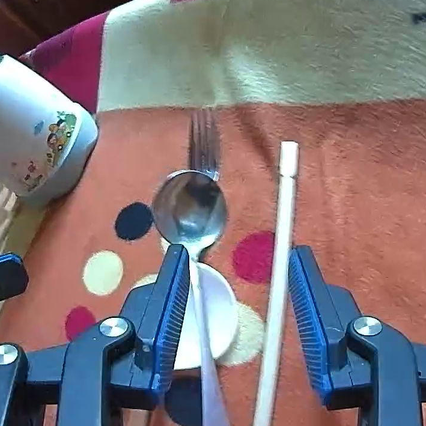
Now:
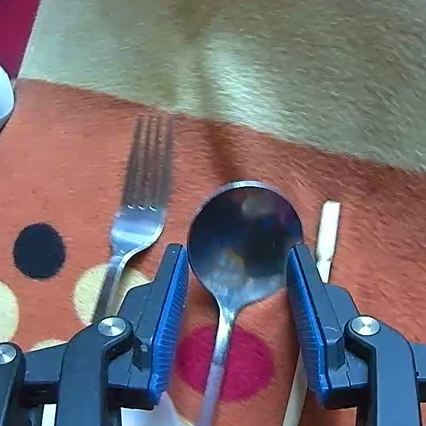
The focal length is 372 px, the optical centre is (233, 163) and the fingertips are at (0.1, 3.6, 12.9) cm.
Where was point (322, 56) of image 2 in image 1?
[299, 42]
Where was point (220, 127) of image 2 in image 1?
[244, 106]
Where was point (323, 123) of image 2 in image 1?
[309, 86]
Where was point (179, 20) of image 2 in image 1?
[205, 43]
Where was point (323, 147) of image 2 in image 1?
[312, 102]
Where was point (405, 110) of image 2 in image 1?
[360, 62]
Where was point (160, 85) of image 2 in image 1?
[202, 91]
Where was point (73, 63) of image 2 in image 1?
[137, 91]
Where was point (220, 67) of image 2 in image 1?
[238, 68]
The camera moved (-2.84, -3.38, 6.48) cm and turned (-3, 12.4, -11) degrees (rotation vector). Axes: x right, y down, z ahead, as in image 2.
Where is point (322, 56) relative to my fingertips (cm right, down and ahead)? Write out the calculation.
Match in image 1: (299, 42)
Lens distortion: small
Without the rotation = (299, 42) rotated by (3, -12.4, 11) degrees = (242, 30)
Parallax in x = 242 − 322 = -80 px
Pixels from centre = 242 − 233 = 9 px
Depth = (focal length × move right − pixels from centre × move ahead) ÷ parallax = (372 × (-2.84) − 9 × 6.48) ÷ (-80) = (-1056.48 − 58.32) ÷ (-80) = -1114.8 ÷ (-80) = 13.9 cm
Right of the camera ≈ 3.6 cm
Down from the camera ≈ -4.3 cm
From the fingertips = (right, down, depth) − fingertips = (3.6, -4.3, 13.9) − (0.1, 3.6, 12.9) = (3.5, -7.9, 1.0) cm
Between the fingers? no
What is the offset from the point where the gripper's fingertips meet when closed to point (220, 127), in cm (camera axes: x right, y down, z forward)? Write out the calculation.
Match in image 1: (244, 106)
Lens distortion: small
Without the rotation = (244, 106) rotated by (3, -12.4, 11) degrees = (176, 80)
Parallax in y = 80 − 127 = -47 px
Pixels from centre = 80 − 163 = -83 px
Depth = (focal length × move down − pixels from centre × move ahead) ÷ parallax = (372 × (-3.38) − (-83) × 6.48) ÷ (-47) = (-1257.36 − (-537.84)) ÷ (-47) = -719.52 ÷ (-47) = 15.3 cm
Right of the camera = (x − centre x) × depth ÷ focal length = (220 − 233) × 15.3 ÷ 372 = -0.5 cm
Down from the camera = (y − centre y) × depth ÷ focal length = (127 − 163) × 15.3 ÷ 372 = -1.5 cm
From the fingertips = (right, down, depth) − fingertips = (-0.5, -1.5, 15.3) − (0.1, 3.6, 12.9) = (-0.6, -5.1, 2.4) cm
Between the fingers? no
